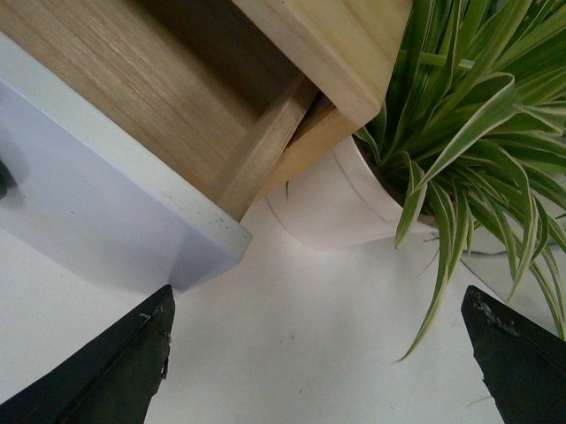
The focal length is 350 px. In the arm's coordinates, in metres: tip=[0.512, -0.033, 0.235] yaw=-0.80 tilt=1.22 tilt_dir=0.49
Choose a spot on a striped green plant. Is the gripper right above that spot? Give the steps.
Striped green plant: at (462, 139)
Spot straight below the gripper: (114, 381)
Gap right in the image ~ 0.051 m
Gap up in the image ~ 0.067 m
Image right, in the arm's axes = (cos(yaw), sin(yaw)) = (cos(-0.80), sin(-0.80)) = (0.697, -0.717)
Image up, in the arm's axes = (-sin(yaw), cos(yaw)) = (0.717, 0.697)
Move = gap right * image right + gap up * image up = 0.051 * (0.697, -0.717) + 0.067 * (0.717, 0.697) = (0.084, 0.010) m
New position = tip + move = (0.512, -0.033) + (0.084, 0.010) = (0.596, -0.023) m
Length of the move = sqrt(0.084**2 + 0.010**2) = 0.085 m
Lined up (within 0.02 m)? 0.085 >= 0.02, so no
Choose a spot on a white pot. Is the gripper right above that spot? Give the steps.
White pot: at (337, 207)
Spot straight below the gripper: (114, 381)
Gap right in the image ~ 0.115 m
Gap up in the image ~ 0.134 m
Image right, in the arm's axes = (cos(yaw), sin(yaw)) = (cos(-0.80), sin(-0.80)) = (0.697, -0.717)
Image up, in the arm's axes = (-sin(yaw), cos(yaw)) = (0.717, 0.697)
Move = gap right * image right + gap up * image up = 0.115 * (0.697, -0.717) + 0.134 * (0.717, 0.697) = (0.176, 0.011) m
New position = tip + move = (0.512, -0.033) + (0.176, 0.011) = (0.688, -0.022) m
Length of the move = sqrt(0.176**2 + 0.011**2) = 0.176 m
Lined up (within 0.02 m)? 0.176 >= 0.02, so no
